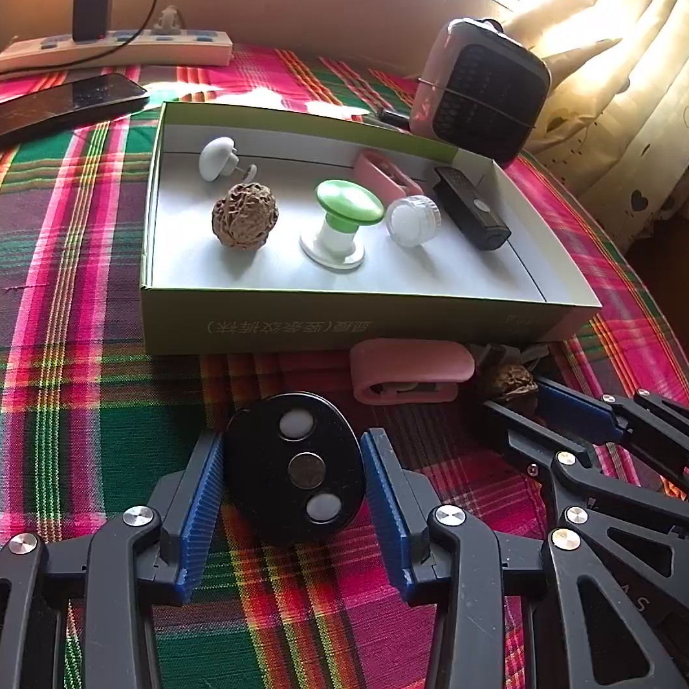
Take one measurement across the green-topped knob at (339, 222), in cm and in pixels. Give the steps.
Physical span: about 4.1 cm
Opposite edges: (320, 263), (358, 185)
Span in the image = sqrt((358 - 320)^2 + (263 - 185)^2) = 87 px
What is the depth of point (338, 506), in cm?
10.8
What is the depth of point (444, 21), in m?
0.429
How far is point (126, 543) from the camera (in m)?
0.067
